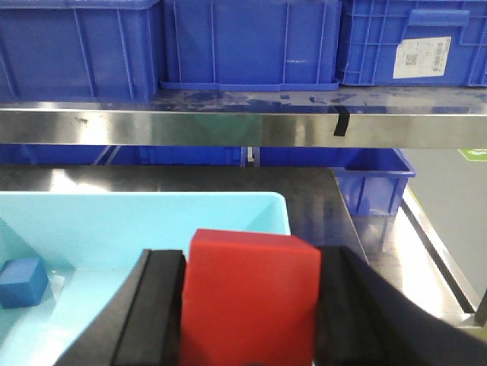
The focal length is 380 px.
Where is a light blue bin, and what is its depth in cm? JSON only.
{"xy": [152, 210], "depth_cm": 39.7}
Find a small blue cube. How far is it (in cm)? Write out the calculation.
Position in the image: (22, 280)
Endpoints: (21, 258), (25, 306)
Size in the image = sqrt((25 - 21)^2 + (306 - 258)^2) = 48 px
Real size ≈ 4.8 cm
Depth = focal length * real size / size in the image = 380 * 4.8 / 48 = 38.0 cm
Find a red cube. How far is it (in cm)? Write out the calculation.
Position in the image: (249, 294)
Endpoints: (182, 296), (318, 304)
Size in the image = sqrt((318 - 182)^2 + (304 - 296)^2) = 136 px
Real size ≈ 3.4 cm
Depth = focal length * real size / size in the image = 380 * 3.4 / 136 = 9.5 cm
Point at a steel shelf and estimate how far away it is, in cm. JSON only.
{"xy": [243, 126], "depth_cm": 59.4}
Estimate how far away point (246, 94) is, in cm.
71.7
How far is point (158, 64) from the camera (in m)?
0.702
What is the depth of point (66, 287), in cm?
40.7
